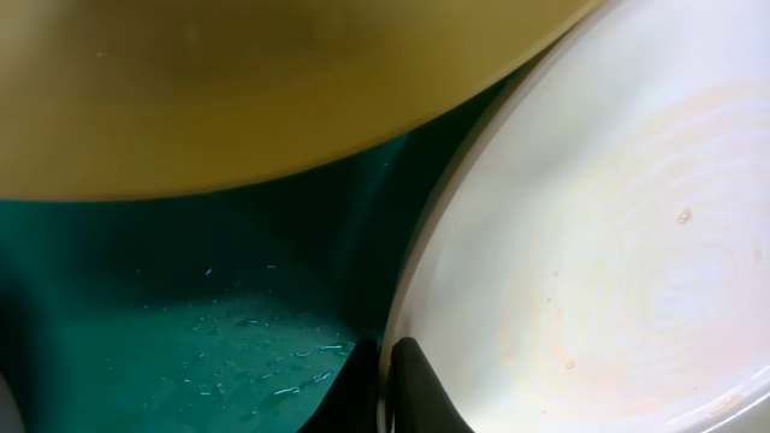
How far would my fingertips travel in a straight line to get to the yellow-green plate at <241, 83>? Roughly is fine.
Answer:
7cm
